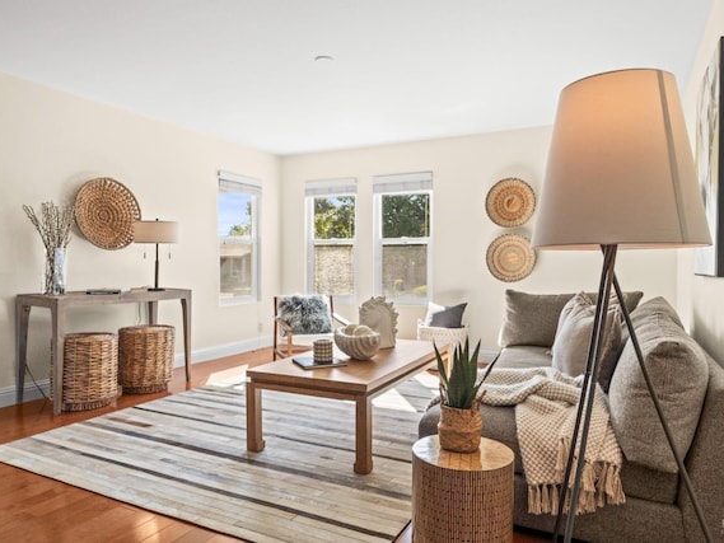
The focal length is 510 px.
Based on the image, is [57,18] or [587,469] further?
[57,18]

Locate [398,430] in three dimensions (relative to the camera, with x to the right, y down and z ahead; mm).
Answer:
(228, 981, 3167)

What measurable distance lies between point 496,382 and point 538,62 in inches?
86.8

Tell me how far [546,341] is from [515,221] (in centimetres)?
161

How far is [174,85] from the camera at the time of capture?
12.6 ft

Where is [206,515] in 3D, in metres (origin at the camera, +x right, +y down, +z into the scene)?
(-0.64, 1.00, 2.10)

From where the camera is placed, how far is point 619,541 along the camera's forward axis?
5.76 feet

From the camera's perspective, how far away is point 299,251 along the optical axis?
20.9 feet

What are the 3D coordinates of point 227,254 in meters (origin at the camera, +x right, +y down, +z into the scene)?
(-1.51, -0.18, 5.72)

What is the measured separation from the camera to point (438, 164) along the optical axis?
5.53 m

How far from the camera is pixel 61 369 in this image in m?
3.50

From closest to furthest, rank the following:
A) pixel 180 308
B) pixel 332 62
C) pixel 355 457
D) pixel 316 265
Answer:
pixel 355 457 → pixel 332 62 → pixel 180 308 → pixel 316 265

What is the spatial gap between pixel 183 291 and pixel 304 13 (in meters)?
2.68

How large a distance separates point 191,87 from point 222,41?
36.1 inches

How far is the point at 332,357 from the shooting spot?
3.04 metres

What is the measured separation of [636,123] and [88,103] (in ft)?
13.9

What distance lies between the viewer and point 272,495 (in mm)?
2279

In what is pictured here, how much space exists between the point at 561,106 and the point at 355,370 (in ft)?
6.02

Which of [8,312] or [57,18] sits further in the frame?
[8,312]

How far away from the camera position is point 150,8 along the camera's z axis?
2673 mm

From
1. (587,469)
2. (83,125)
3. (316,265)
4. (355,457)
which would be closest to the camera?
(587,469)

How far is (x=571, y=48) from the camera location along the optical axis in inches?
126

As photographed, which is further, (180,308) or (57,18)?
(180,308)
